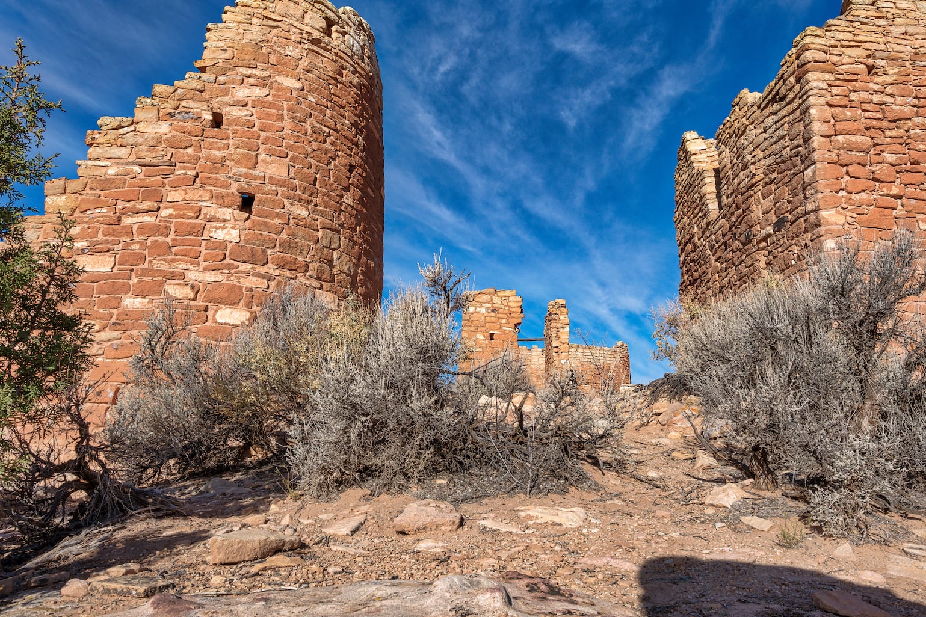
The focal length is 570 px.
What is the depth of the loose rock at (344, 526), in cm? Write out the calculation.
Endpoints: (321, 529), (366, 518)
Physical span ≈ 24.7 cm
Span in pixels = √((366 − 321)² + (529 − 518)²) = 46 px
Depth = focal length × physical span ÷ span in pixels = 570 × 24.7 ÷ 46 = 306.1 cm
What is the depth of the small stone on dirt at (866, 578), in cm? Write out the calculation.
Endpoints: (846, 576), (887, 581)
Physical span ≈ 17.7 cm
Span in pixels = √((887 − 846)² + (581 − 576)²) = 41 px
Depth = focal length × physical span ÷ span in pixels = 570 × 17.7 ÷ 41 = 246.1 cm
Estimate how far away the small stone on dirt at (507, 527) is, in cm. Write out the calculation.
Endpoints: (477, 523), (532, 530)
Physical span ≈ 30.1 cm
Span in pixels = √((532 − 477)² + (530 − 523)²) = 55 px
Depth = focal length × physical span ÷ span in pixels = 570 × 30.1 ÷ 55 = 311.9 cm
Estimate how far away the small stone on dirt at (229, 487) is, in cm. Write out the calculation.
Endpoints: (201, 491), (250, 488)
Physical span ≈ 34.7 cm
Span in pixels = √((250 − 201)² + (491 − 488)²) = 49 px
Depth = focal length × physical span ÷ span in pixels = 570 × 34.7 ÷ 49 = 403.7 cm
